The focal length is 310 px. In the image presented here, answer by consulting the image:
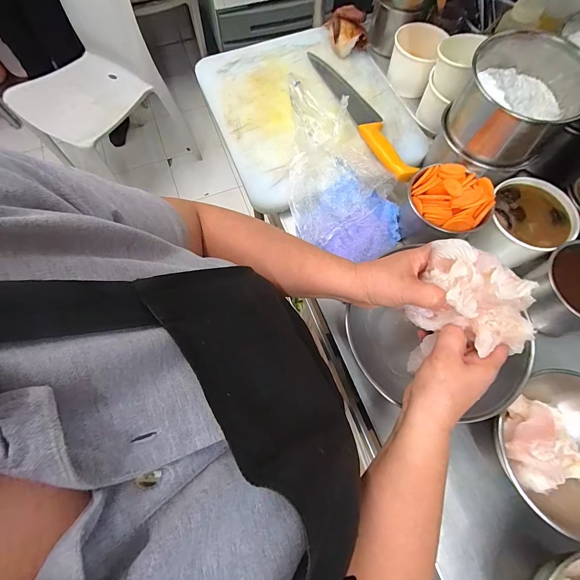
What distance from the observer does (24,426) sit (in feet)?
0.336

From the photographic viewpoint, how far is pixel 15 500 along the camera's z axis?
0.377 ft

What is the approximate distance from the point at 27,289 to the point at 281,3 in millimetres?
1901

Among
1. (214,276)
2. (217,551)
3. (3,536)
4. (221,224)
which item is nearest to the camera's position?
(3,536)

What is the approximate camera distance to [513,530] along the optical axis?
379mm

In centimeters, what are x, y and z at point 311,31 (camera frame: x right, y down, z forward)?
(4.8, -56.2, 67.6)

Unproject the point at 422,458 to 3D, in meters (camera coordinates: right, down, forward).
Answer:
(0.118, 0.150, 0.276)

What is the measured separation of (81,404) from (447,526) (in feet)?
1.481

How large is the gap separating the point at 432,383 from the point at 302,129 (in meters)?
0.473

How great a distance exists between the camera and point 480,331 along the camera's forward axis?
1.031 ft

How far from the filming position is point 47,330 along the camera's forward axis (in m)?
0.131

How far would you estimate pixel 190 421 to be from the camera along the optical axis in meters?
0.162

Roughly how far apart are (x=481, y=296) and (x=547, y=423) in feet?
0.664

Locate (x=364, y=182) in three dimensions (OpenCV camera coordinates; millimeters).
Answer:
(122, -177, 512)

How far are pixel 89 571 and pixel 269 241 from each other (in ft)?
0.915

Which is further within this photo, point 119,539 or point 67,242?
point 67,242

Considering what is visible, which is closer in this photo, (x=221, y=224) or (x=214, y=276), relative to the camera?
(x=214, y=276)

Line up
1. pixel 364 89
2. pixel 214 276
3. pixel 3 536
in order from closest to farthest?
pixel 3 536
pixel 214 276
pixel 364 89

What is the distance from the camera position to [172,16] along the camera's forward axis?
152.4 cm

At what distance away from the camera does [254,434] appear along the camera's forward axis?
0.167 m

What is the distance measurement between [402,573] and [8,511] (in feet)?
0.890

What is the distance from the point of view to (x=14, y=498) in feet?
0.378
